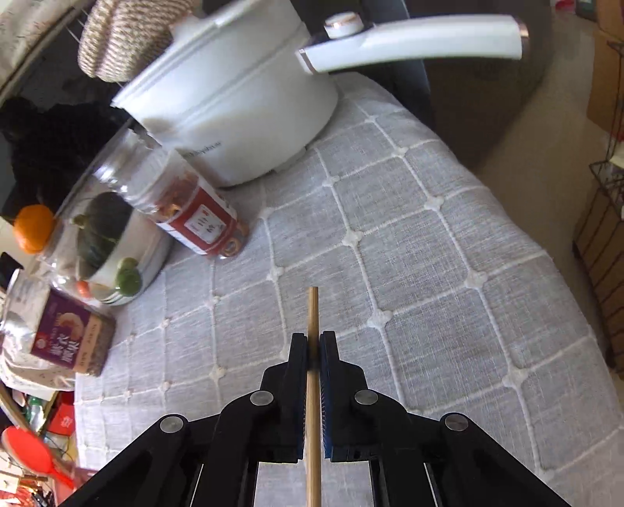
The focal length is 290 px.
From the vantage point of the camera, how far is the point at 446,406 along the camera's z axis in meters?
0.147

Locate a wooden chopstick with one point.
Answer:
(313, 312)

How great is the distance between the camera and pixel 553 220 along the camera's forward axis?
42.3 centimetres

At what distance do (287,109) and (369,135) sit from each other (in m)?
0.089

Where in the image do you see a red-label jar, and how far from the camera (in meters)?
[195,211], 0.228 meters

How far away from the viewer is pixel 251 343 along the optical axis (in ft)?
0.753

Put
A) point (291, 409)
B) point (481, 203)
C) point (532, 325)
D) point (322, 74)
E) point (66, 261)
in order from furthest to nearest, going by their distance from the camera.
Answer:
point (66, 261)
point (322, 74)
point (481, 203)
point (532, 325)
point (291, 409)

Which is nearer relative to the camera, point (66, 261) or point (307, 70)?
point (307, 70)

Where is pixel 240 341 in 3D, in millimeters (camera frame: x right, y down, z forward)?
(-63, 66, 236)

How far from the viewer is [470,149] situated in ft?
1.546

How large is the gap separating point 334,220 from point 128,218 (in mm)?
246

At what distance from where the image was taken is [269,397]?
66mm

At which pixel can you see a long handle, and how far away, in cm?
(429, 40), 17.4 cm

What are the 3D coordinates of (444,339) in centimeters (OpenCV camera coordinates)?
(8.3, 4.8, 16.8)

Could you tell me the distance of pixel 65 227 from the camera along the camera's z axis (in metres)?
0.346

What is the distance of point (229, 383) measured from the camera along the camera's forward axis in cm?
22.0

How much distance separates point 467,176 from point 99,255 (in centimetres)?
39.1

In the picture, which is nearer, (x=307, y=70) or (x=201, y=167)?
(x=307, y=70)

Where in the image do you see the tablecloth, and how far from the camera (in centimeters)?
(429, 273), 19.2 centimeters

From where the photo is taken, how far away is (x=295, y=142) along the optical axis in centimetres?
28.8

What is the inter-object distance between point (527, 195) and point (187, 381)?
2.133 feet
